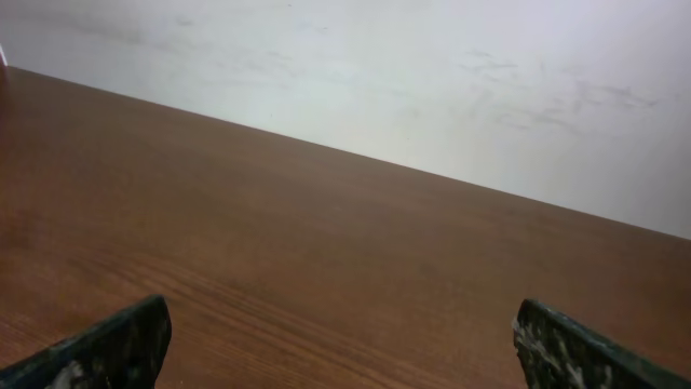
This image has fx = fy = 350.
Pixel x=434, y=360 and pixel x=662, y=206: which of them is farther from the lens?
Pixel x=662, y=206
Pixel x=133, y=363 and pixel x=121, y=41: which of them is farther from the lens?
Pixel x=121, y=41
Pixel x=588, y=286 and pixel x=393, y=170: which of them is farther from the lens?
Pixel x=393, y=170
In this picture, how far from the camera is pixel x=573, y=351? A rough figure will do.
Roughly 7cm
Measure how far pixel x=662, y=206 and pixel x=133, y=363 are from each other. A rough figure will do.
Roughly 70cm
